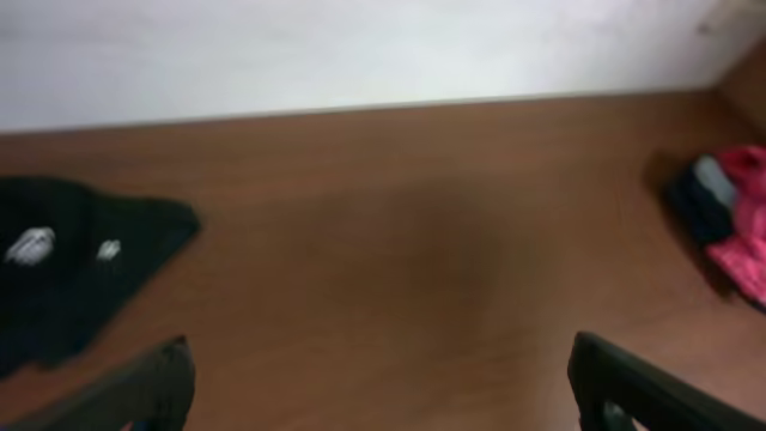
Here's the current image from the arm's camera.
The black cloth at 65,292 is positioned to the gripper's left.
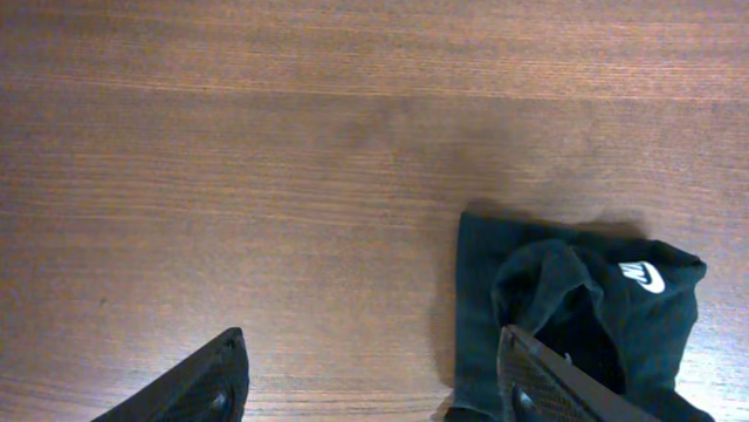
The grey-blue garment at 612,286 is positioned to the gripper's right.
